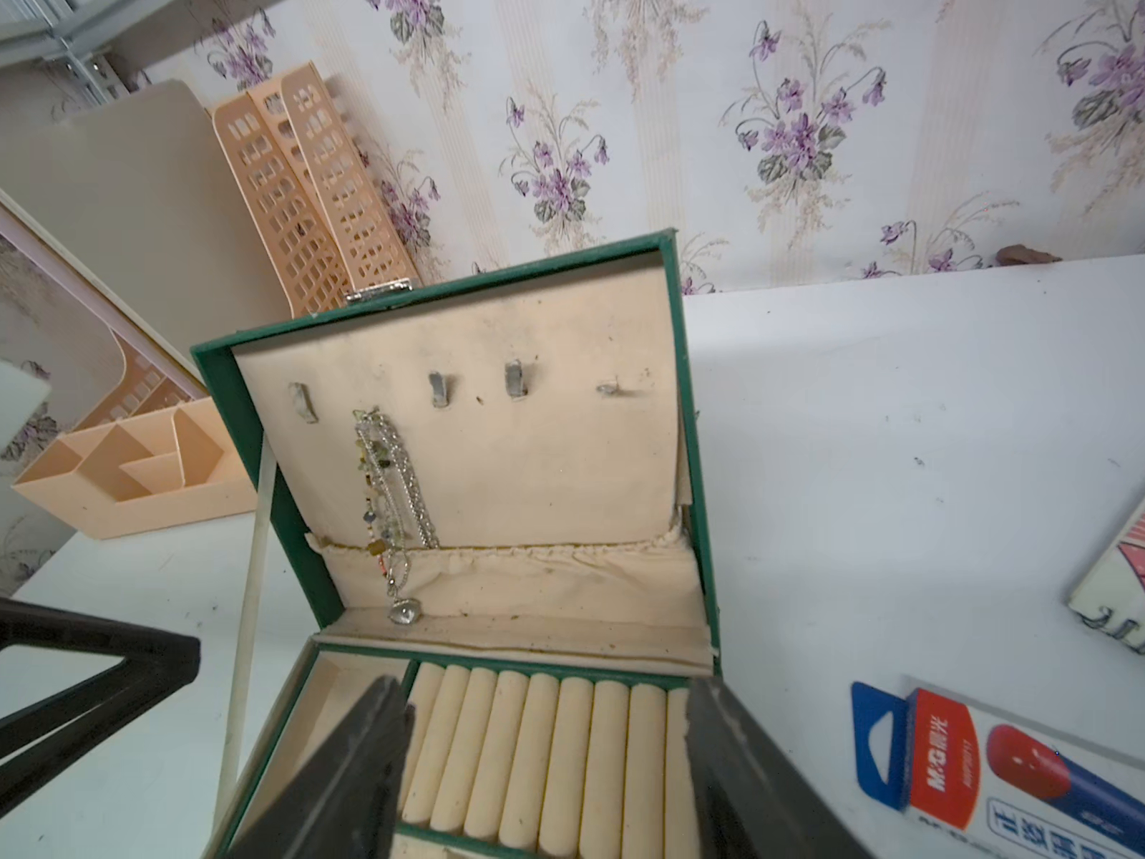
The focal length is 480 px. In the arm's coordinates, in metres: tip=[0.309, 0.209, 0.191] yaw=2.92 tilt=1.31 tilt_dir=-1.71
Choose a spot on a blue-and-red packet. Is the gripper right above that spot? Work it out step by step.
Blue-and-red packet: pixel (1006, 774)
Going straight down, the gripper lands at: (644, 842)
Offset right in the picture ≈ 0.142 m
Offset up in the picture ≈ 0.021 m
Picture right, in the arm's axes = (cos(yaw), sin(yaw)) = (cos(2.92), sin(2.92)) = (-0.976, 0.220)
Picture up, in the arm's axes = (-sin(yaw), cos(yaw)) = (-0.220, -0.976)
Move = offset right · picture right + offset up · picture up = 0.142 · (-0.976, 0.220) + 0.021 · (-0.220, -0.976) = (-0.143, 0.011) m
Goal = tip + move = (0.309, 0.209) + (-0.143, 0.011) = (0.166, 0.220) m
Distance to move = √((-0.143)² + 0.011²) = 0.143 m
Lined up (within 0.02 m)? 0.143 ≥ 0.02, so no
